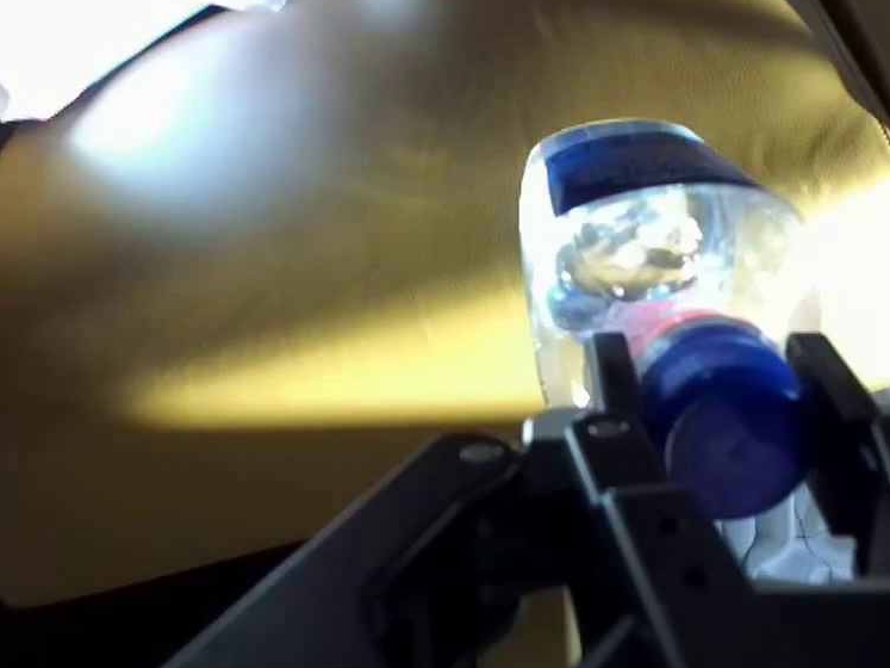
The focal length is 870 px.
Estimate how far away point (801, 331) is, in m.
0.180
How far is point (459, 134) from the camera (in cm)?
48.8
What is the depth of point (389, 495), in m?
0.110
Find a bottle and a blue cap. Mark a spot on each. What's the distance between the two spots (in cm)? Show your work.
Bottle: pixel (665, 257), depth ≈ 18.1 cm
Blue cap: pixel (719, 382), depth ≈ 14.6 cm
Gap across the image ≈ 2.4 cm
Depth gap = 18.1 − 14.6 = 3.5 cm
Straight-line distance = √(gap across the image² + depth gap²) = √(2.4² + 3.5²) = 4.2 cm
